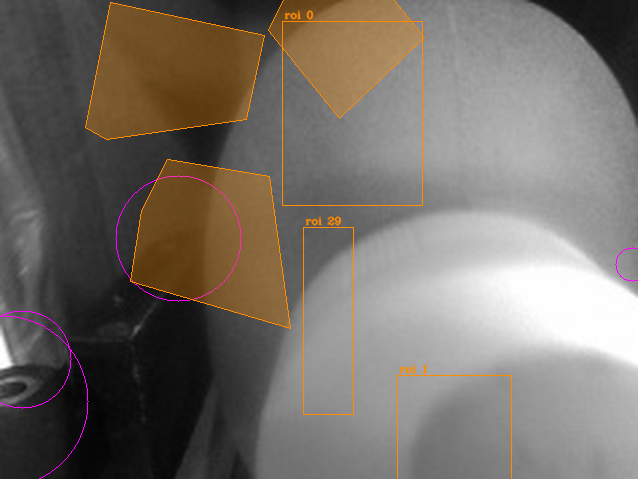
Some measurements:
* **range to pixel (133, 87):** 10.8cm
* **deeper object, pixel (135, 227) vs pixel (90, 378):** pixel (135, 227)
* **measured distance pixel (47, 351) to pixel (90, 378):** 0.6cm
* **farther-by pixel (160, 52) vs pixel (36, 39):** 3.8cm
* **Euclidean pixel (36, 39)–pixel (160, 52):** 4.0cm
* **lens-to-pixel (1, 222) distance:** 6.8cm
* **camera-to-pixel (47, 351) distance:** 6.8cm
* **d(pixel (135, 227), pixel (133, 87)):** 2.9cm
